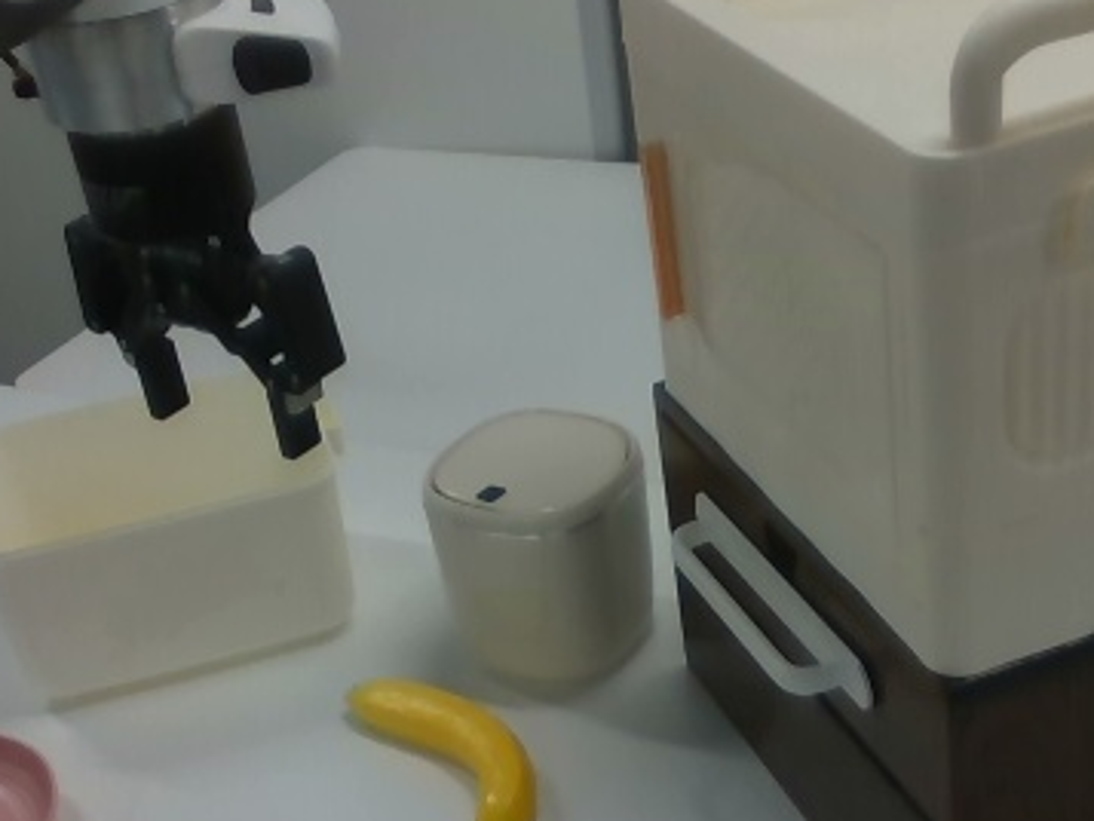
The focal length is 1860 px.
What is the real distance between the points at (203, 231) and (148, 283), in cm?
5.3
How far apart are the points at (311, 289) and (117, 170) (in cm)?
9.7
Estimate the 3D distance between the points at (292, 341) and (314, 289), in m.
0.026
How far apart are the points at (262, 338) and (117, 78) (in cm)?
13.6
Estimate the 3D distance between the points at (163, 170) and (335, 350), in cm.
11.0
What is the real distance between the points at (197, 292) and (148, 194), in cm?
5.5
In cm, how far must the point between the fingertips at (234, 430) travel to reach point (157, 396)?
4.6
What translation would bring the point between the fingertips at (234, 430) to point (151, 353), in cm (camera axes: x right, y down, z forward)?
-4.1, -3.8, 0.2
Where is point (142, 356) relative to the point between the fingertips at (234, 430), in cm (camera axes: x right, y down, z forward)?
-4.5, -3.6, -0.1
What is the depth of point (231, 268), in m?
0.833
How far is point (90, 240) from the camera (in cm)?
88.5
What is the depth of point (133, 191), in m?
0.806
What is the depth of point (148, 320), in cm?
89.0
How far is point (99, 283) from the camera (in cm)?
90.0
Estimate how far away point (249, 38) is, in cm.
78.1
